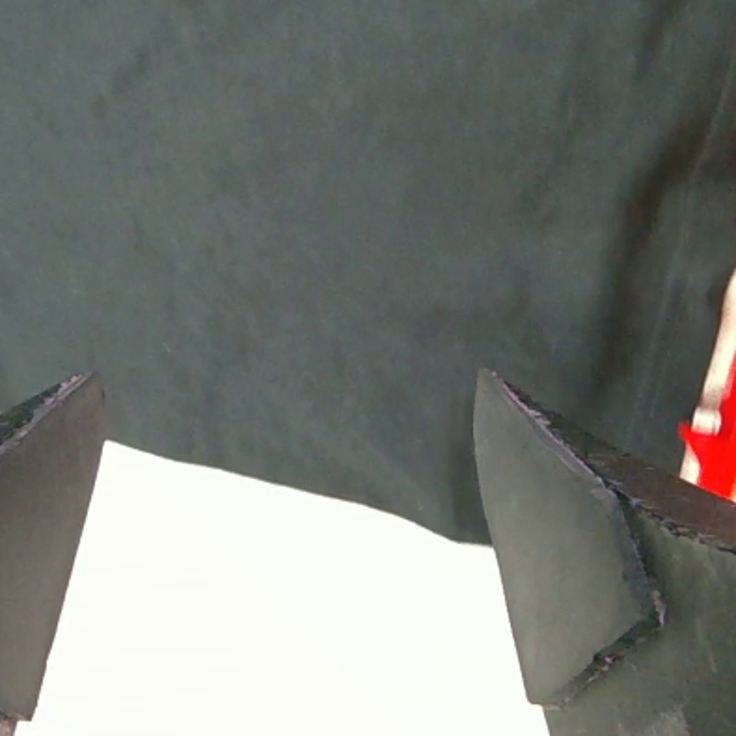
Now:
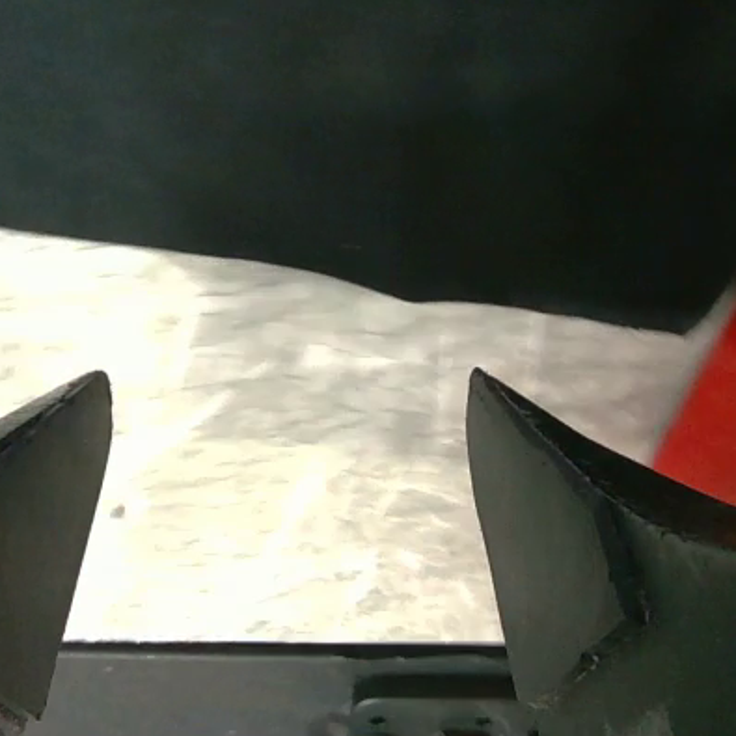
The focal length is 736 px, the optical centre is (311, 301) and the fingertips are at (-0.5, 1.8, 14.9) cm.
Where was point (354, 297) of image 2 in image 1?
[416, 530]
